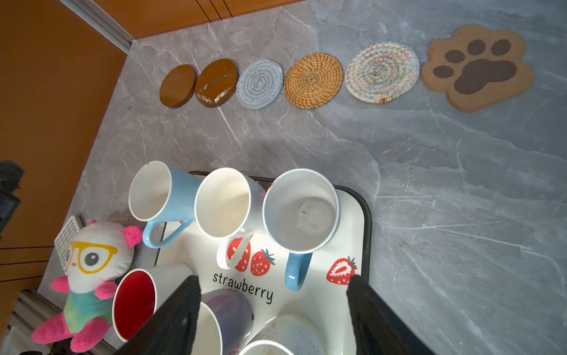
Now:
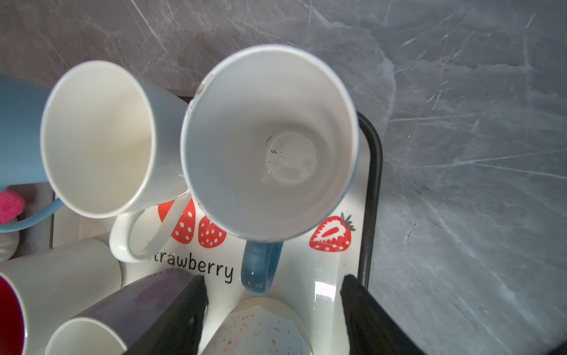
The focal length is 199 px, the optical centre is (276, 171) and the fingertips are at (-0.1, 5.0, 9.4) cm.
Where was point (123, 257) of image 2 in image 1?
[223, 265]
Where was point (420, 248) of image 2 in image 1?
[405, 287]
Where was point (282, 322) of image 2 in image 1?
[306, 326]
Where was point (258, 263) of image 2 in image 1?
[294, 271]
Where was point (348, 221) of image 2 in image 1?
[353, 262]
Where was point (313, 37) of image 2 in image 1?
[329, 145]
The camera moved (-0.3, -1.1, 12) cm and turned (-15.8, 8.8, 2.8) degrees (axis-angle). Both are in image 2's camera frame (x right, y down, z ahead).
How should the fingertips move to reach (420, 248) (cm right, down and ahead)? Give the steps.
Same point in image 1: (405, 287)
Lens distortion: small
Without the rotation = (405, 287) rotated by (15.8, -8.8, -2.8) degrees = (358, 212)
Disparity in x = 358 - 420 = -62 px
Pixels from centre = 358 - 276 = 82 px
Depth = (focal length * move right - pixels from centre * move ahead) / disparity = (199 * (-0.3) - 82 * 12) / (-62) = (-59.7 - 984) / (-62) = -1043.7 / (-62) = 16.8 cm
Right of the camera ~ 12.1 cm
Down from the camera ~ 6.1 cm
From the fingertips = (right, down, depth) - fingertips = (12.1, 6.1, 16.8) - (-0.1, 5.0, 9.4) = (12.2, 1.1, 7.4) cm
Would closing now pinch that exact spot? no
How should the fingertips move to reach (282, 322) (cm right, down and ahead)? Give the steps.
Same point in image 1: (306, 326)
Lens distortion: small
Without the rotation = (306, 326) rotated by (15.8, -8.8, -2.8) degrees = (278, 250)
Disparity in y = 250 - 322 = -72 px
Pixels from centre = 250 - 171 = 79 px
Depth = (focal length * move down - pixels from centre * move ahead) / disparity = (199 * (-1.1) - 79 * 12) / (-72) = (-218.9 - 948) / (-72) = -1166.9 / (-72) = 16.2 cm
Right of the camera ~ 0.5 cm
Down from the camera ~ 11.5 cm
From the fingertips = (right, down, depth) - fingertips = (0.5, 11.5, 16.2) - (-0.1, 5.0, 9.4) = (0.6, 6.5, 6.8) cm
Would closing now pinch that exact spot? no
